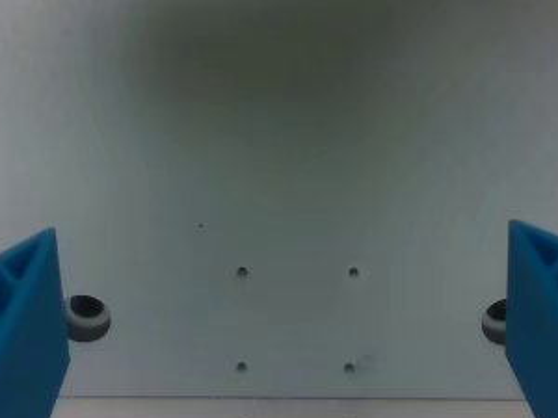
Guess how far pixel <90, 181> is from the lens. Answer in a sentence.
In camera coordinates, pixel <90, 181> has a depth of 390 mm.
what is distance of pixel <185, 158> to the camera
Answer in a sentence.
The image puts pixel <185, 158> at a depth of 388 mm.
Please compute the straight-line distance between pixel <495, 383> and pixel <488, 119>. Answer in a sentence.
The distance from pixel <495, 383> to pixel <488, 119> is 110 mm.
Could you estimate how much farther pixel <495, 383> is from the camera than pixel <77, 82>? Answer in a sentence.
Along the depth axis, pixel <495, 383> lies beyond pixel <77, 82> by 60 mm.
